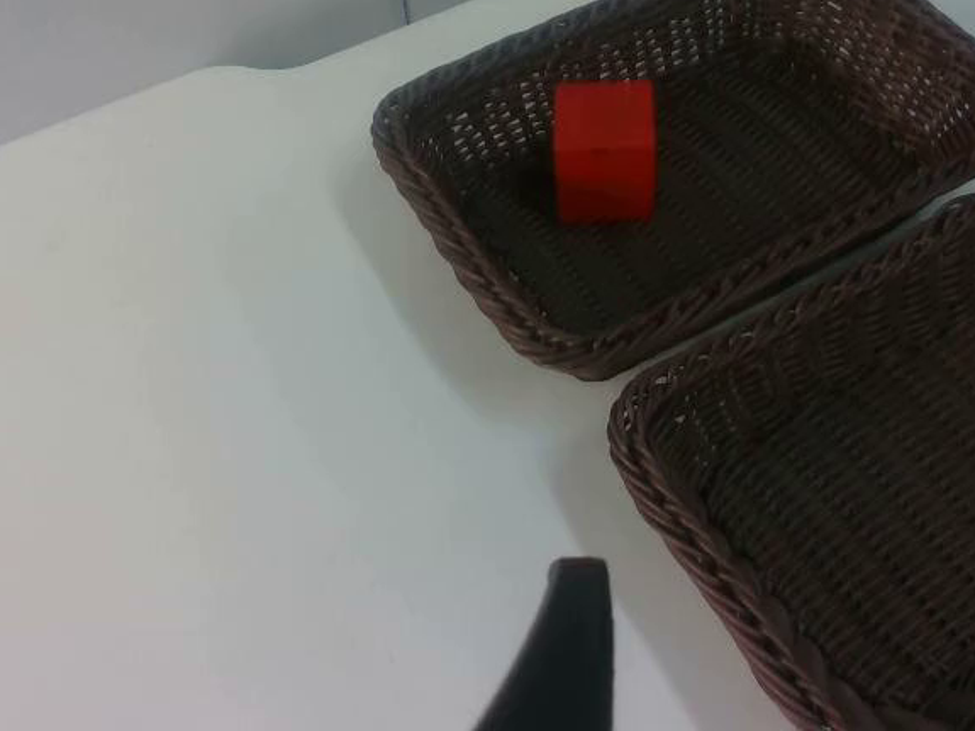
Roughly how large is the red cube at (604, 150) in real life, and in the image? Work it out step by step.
Actual size ≈ 6.8 cm
Opposite edges: (603, 83), (606, 222)
Apparent size = sqrt((606 - 603)^2 + (222 - 83)^2) = 139 px
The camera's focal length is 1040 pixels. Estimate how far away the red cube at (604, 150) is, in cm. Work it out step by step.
Depth = focal length * actual size / apparent size = 1040 * 6.8 / 139 = 50.9 cm
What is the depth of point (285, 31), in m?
0.642
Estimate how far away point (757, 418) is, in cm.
46.9
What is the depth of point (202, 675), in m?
0.433
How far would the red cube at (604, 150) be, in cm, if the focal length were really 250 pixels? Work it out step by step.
Depth = focal length * actual size / apparent size = 250 * 6.8 / 139 = 12.2 cm
